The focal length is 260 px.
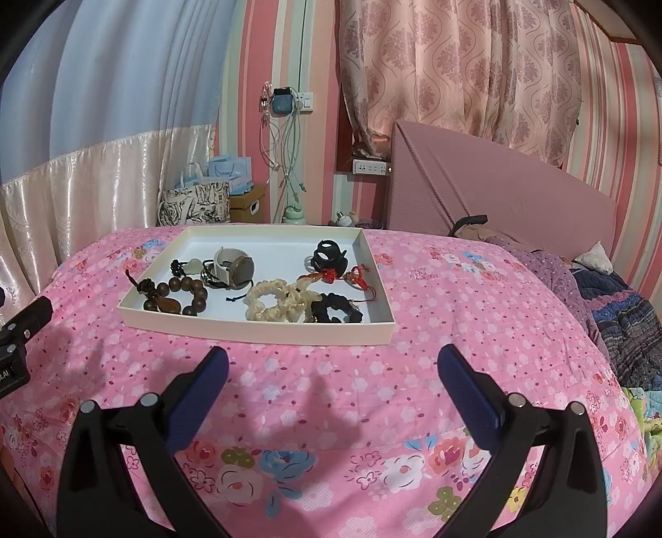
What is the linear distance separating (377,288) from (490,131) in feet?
3.86

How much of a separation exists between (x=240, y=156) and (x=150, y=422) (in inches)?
46.12

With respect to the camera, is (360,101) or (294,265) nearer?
(294,265)

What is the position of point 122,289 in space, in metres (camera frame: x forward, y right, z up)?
(0.297, -0.324, -0.027)

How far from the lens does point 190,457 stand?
0.14 m

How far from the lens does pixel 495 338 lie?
264mm

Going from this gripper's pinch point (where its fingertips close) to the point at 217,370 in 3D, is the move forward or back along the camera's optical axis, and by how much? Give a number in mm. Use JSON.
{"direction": "back", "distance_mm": 35}

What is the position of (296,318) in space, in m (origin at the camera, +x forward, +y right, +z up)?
(0.269, -0.037, -0.050)

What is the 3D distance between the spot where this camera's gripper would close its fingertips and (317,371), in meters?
0.12

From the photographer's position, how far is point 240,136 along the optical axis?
968 mm

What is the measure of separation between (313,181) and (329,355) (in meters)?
0.97

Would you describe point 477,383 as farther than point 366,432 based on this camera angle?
No

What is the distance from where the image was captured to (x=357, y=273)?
1.249ft

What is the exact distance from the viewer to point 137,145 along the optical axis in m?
0.46

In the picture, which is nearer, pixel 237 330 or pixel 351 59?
pixel 237 330

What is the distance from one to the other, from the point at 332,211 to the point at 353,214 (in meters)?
0.10

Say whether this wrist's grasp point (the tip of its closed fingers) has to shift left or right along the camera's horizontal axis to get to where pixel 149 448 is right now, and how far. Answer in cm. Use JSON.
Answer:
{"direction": "left", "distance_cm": 4.9}

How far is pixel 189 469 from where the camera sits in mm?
128

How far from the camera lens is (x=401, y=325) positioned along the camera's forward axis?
293 mm

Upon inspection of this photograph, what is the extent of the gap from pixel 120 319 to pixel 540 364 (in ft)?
1.79

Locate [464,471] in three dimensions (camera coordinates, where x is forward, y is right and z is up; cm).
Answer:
(13.8, 10.9, -16.3)

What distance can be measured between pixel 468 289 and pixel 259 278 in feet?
1.02

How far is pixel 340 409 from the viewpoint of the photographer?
19.7 cm

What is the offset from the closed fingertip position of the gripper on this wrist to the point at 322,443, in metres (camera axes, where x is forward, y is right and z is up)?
(0.039, -0.008, -0.099)

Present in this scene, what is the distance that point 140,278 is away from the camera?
280 mm

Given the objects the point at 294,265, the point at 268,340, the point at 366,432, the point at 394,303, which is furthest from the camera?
the point at 294,265

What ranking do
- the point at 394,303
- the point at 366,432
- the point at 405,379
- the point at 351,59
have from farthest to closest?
1. the point at 351,59
2. the point at 394,303
3. the point at 405,379
4. the point at 366,432
